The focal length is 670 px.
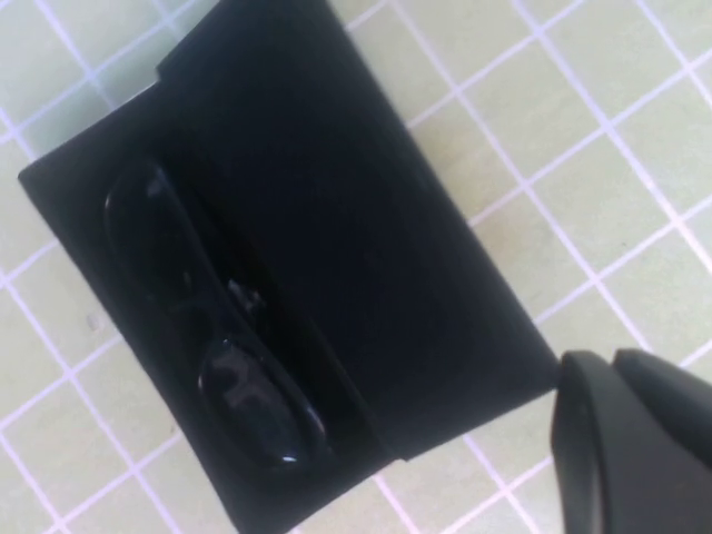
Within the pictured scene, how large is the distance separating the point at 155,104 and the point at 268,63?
0.05 m

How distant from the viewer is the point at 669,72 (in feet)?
0.91

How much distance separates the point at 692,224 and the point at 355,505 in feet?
0.59

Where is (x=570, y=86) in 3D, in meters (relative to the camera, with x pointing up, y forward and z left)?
(0.079, 0.276, -0.088)

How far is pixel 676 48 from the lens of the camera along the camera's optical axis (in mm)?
280

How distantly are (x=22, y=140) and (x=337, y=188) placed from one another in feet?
0.48

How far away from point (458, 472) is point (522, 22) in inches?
7.29

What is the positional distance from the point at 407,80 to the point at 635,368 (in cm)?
19.5

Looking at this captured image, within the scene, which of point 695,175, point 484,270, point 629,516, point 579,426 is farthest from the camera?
point 695,175

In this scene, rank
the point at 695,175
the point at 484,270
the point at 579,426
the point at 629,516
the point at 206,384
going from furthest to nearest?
1. the point at 695,175
2. the point at 206,384
3. the point at 484,270
4. the point at 579,426
5. the point at 629,516

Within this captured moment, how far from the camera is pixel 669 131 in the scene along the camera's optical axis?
278 mm

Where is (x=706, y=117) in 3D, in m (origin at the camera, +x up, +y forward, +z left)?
(0.068, 0.280, -0.145)

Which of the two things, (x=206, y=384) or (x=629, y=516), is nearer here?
(x=629, y=516)

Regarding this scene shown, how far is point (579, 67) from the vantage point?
0.28 metres

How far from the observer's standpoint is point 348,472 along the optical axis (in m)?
0.24

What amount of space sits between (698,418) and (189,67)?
19.6cm

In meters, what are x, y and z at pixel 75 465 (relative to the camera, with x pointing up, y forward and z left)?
(-0.076, 0.279, 0.114)

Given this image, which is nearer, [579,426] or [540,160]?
[579,426]

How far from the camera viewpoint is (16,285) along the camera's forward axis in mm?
280

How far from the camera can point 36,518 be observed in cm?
28.0

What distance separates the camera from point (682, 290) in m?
0.28

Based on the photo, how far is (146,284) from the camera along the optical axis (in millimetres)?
247

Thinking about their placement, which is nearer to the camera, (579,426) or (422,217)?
(579,426)
